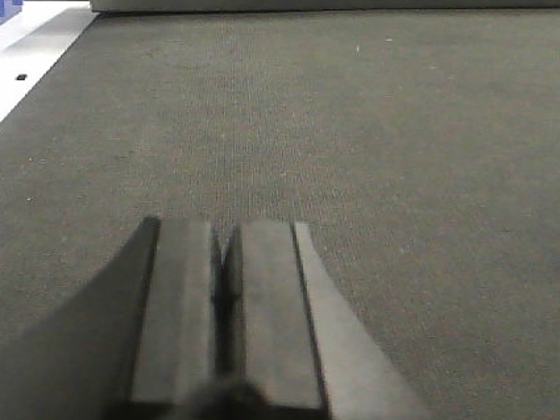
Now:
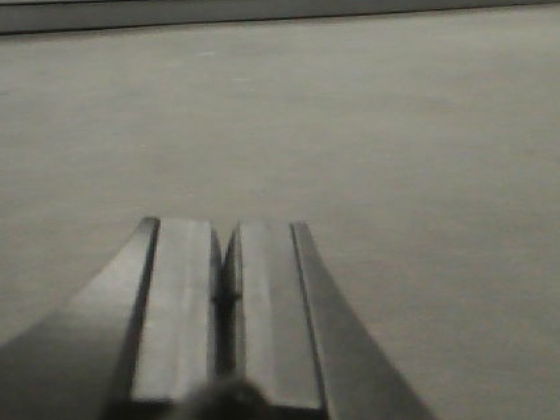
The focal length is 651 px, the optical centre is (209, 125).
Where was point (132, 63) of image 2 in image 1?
[279, 38]
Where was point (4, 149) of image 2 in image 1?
[175, 99]
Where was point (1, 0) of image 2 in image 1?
out of view
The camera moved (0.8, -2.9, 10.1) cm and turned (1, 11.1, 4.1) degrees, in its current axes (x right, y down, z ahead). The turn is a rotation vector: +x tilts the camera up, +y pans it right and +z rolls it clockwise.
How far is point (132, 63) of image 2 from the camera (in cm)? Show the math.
Match in image 1: (279, 38)
Lens distortion: small
Without the rotation = (279, 38) rotated by (-1, -11.1, -4.1) degrees = (147, 49)
Parallax in x = 147 - 132 = 15 px
Pixels from centre = 147 - 209 = -62 px
Depth = (focal length × move right - pixels from centre × move ahead) / parallax = (651 × 0.8 - (-62) × 10.1) / 15 = (520.8 - (-626.2)) / 15 = 1147 / 15 = 76.5 cm
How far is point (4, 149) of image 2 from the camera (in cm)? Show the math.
Match in image 1: (175, 99)
Lens distortion: small
Without the rotation = (175, 99) rotated by (-1, -11.1, -4.1) degrees = (44, 117)
Parallax in x = 44 - 4 = 40 px
Pixels from centre = 44 - 209 = -165 px
Depth = (focal length × move right - pixels from centre × move ahead) / parallax = (651 × 0.8 - (-165) × 10.1) / 40 = (520.8 - (-1666.5)) / 40 = 2187.3 / 40 = 54.7 cm
